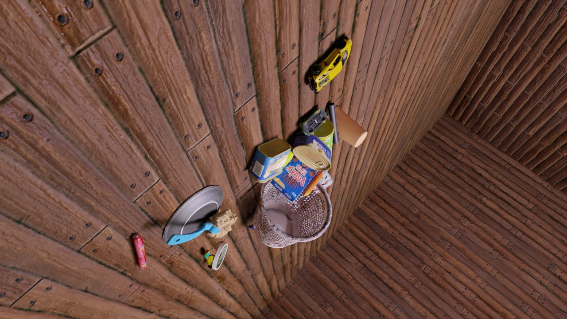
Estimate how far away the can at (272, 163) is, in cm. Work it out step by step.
Edge pixels: (280, 138), (257, 182)
Real span across the line of sight: about 12.4 cm
Span in the image = sqrt((280 - 257)^2 + (182 - 138)^2) = 50 px
Focal length: about 410 px
Distance = focal length * real span / span in the image = 410 * 12.4 / 50 = 101.7 cm
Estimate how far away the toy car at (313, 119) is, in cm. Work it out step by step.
Edge pixels: (302, 132), (325, 112)
Real span across the line of sight: about 8.2 cm
Span in the image = sqrt((325 - 302)^2 + (132 - 112)^2) = 30 px
Distance = focal length * real span / span in the image = 410 * 8.2 / 30 = 112.1 cm
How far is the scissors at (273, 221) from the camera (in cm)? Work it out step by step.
Edge pixels: (253, 217), (300, 224)
Real span across the line of sight: about 15.8 cm
Span in the image = sqrt((300 - 253)^2 + (224 - 217)^2) = 48 px
Distance = focal length * real span / span in the image = 410 * 15.8 / 48 = 135.0 cm
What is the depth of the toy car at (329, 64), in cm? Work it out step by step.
Edge pixels: (352, 41), (308, 85)
Real span across the line of sight: about 14.5 cm
Span in the image = sqrt((352 - 308)^2 + (85 - 41)^2) = 62 px
Distance = focal length * real span / span in the image = 410 * 14.5 / 62 = 95.9 cm
